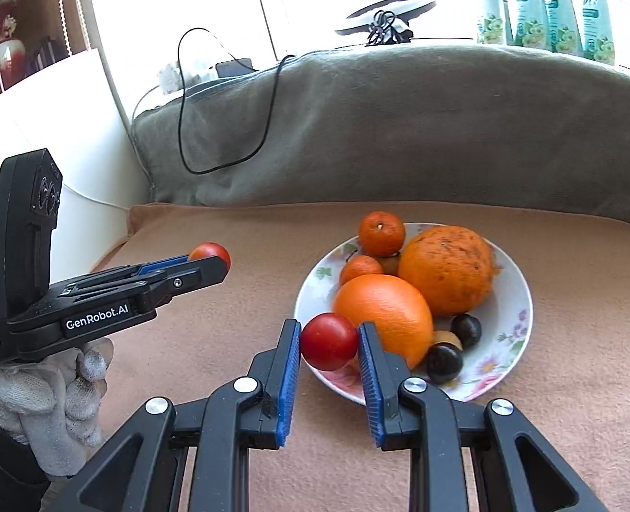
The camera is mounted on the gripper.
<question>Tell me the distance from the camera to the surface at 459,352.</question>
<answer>0.15 metres.</answer>
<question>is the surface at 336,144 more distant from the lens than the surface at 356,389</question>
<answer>Yes.</answer>
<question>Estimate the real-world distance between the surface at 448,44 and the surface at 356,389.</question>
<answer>0.30 metres.</answer>
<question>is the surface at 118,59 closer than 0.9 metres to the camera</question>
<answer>Yes.</answer>
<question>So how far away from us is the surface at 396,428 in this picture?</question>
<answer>0.06 metres.</answer>
